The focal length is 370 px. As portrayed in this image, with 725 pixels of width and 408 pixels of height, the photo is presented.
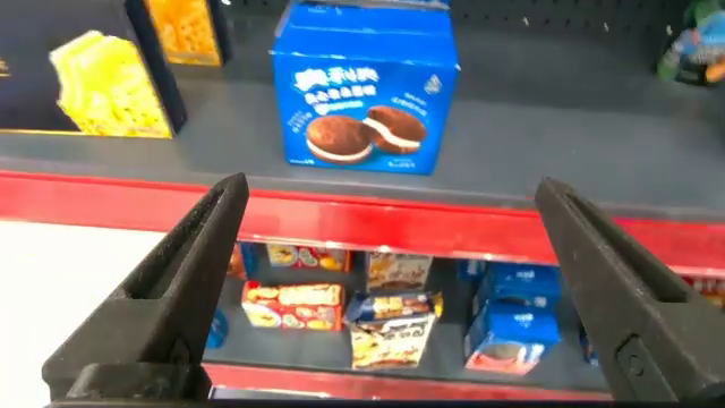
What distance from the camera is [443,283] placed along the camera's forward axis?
68.5 cm

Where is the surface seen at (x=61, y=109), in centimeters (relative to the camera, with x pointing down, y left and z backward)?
(-7.8, 23.4, -28.3)

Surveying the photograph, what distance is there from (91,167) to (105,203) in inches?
1.15

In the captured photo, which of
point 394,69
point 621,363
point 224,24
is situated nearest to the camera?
point 621,363

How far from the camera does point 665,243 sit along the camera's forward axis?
0.28 metres

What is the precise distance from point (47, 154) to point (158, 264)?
285 mm

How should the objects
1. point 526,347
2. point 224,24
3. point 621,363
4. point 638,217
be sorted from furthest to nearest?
point 526,347
point 224,24
point 638,217
point 621,363

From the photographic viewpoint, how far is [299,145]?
0.885 feet

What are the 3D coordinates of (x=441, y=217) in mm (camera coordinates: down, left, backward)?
(5, -59, -276)

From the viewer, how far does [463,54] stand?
40.9cm

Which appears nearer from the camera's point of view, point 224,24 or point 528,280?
point 224,24

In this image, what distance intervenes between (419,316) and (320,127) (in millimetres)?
327

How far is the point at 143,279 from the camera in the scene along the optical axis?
82 millimetres

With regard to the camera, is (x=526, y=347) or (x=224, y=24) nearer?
(x=224, y=24)

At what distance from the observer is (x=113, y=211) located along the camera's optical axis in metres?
0.29

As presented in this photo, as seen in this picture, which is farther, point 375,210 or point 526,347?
point 526,347

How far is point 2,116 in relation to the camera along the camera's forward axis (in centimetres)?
29.0

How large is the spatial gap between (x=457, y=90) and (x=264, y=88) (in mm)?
187

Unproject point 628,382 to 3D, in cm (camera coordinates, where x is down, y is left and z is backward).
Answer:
(3.8, -5.9, -8.1)

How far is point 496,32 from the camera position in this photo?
444 mm

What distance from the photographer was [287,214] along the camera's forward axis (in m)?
0.28

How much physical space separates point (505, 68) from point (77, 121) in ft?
1.32

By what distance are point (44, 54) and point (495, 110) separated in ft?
1.17
